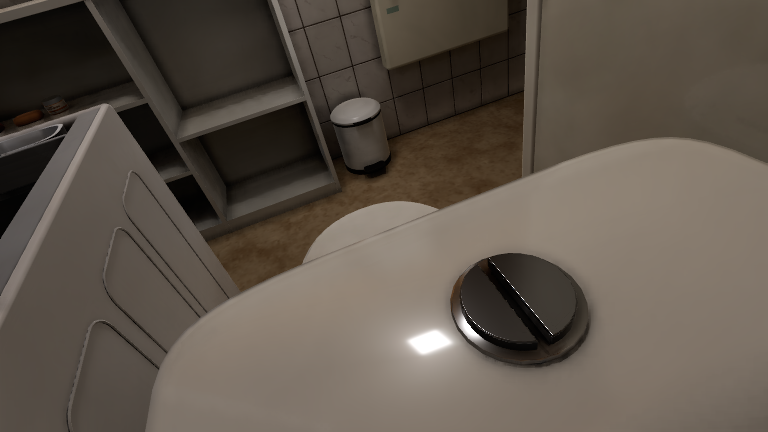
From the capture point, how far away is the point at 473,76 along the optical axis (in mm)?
1889

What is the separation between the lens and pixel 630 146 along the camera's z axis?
26.0 centimetres

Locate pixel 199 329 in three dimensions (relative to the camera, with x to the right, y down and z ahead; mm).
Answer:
(-102, 63, 215)

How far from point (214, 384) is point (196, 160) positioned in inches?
57.54

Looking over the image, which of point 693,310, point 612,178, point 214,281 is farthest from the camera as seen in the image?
point 214,281

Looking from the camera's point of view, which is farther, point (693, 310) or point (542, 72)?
point (542, 72)

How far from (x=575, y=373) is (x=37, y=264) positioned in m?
0.384

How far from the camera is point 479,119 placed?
1905 millimetres

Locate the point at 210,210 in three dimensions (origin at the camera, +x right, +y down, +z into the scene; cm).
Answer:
(-74.2, -2.4, 166.0)

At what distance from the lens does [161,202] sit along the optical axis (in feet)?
2.090

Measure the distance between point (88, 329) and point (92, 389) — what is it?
5.2 centimetres

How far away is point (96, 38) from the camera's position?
132.8cm

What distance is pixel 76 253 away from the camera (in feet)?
1.186

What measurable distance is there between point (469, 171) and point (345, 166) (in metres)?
0.582

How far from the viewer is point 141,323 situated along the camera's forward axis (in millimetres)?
421

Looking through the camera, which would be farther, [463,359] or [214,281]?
[214,281]

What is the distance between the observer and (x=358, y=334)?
0.191 meters

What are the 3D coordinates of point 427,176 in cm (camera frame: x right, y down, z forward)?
(18.3, -16.6, 163.0)

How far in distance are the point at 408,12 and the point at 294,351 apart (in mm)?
1597

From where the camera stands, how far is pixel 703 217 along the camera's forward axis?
203 mm

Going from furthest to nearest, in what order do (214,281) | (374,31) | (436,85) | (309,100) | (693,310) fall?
(436,85)
(374,31)
(309,100)
(214,281)
(693,310)

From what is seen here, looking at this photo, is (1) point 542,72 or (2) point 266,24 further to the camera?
(2) point 266,24

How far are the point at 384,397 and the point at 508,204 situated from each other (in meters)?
0.137
